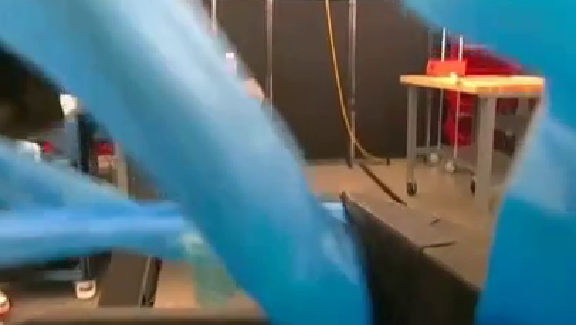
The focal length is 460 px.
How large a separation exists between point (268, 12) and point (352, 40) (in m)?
0.833

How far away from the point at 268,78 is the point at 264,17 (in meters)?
0.572

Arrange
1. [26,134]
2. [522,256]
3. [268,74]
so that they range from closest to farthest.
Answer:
[522,256]
[26,134]
[268,74]

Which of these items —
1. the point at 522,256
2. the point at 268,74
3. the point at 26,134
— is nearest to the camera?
the point at 522,256

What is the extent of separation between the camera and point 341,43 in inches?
168.26

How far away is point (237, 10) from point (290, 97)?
3.114 feet

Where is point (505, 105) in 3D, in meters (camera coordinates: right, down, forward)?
(1.649, -0.431, 3.413)

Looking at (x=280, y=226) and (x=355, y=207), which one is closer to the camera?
(x=280, y=226)

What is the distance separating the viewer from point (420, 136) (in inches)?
163.41

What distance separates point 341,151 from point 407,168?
78.7 centimetres

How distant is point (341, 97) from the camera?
437.4cm

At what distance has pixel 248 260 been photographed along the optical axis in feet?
0.209

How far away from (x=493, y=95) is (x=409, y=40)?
188.6 centimetres

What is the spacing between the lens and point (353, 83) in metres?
4.339

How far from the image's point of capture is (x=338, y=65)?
431.6 centimetres

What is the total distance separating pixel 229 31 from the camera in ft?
13.926

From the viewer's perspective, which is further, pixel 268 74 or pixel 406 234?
pixel 268 74

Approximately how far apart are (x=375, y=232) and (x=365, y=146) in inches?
176.85

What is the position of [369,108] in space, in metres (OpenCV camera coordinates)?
(0.788, -0.524, 4.395)

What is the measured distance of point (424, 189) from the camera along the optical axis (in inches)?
143.52

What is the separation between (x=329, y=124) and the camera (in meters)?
4.440

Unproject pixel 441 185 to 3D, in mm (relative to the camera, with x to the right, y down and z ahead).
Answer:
(1243, 179, 3704)

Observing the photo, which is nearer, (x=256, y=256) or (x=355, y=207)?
(x=256, y=256)
